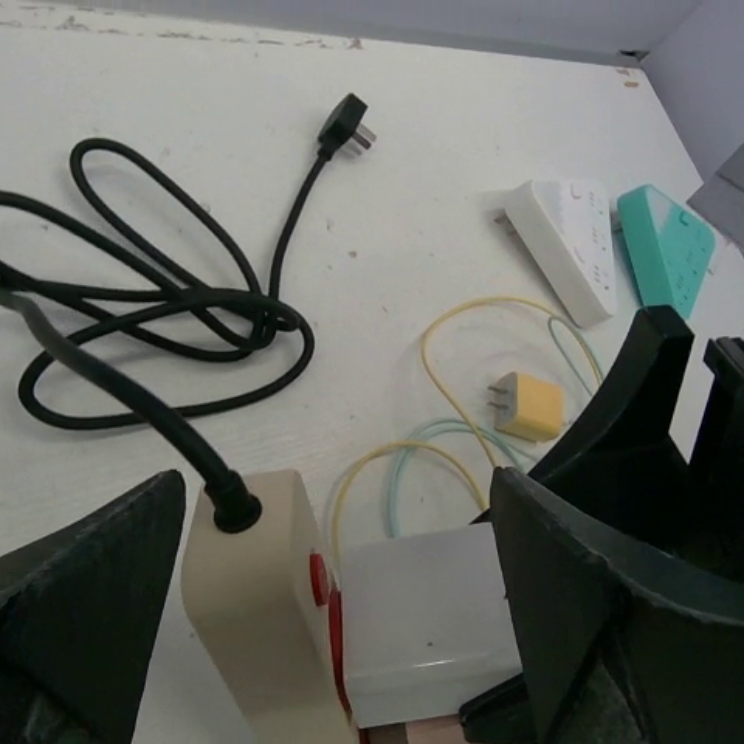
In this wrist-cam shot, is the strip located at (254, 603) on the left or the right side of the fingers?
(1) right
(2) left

(2)

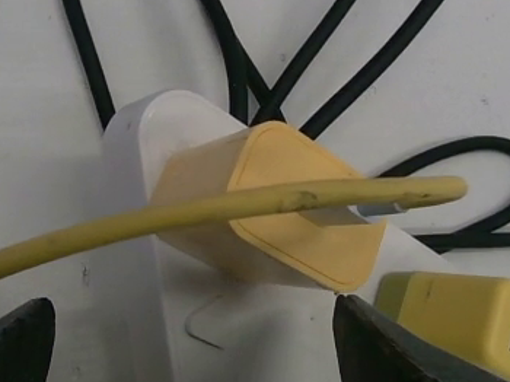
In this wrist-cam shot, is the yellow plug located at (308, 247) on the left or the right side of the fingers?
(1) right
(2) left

(1)

